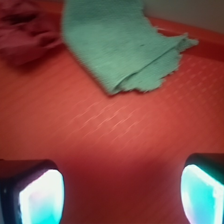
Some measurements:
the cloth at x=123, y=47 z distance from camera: 12.6 centimeters
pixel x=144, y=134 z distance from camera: 12.4 centimeters
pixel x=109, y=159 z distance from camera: 11.8 centimeters
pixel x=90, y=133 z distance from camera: 12.0 centimeters
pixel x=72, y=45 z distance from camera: 12.4 centimeters
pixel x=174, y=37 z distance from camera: 13.1 centimeters
